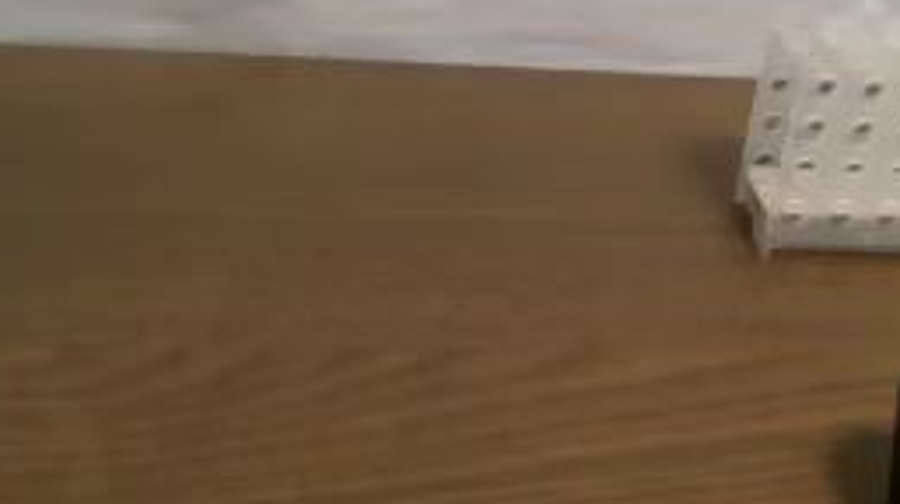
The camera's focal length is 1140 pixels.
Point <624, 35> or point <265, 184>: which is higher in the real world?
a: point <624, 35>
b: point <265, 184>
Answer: a
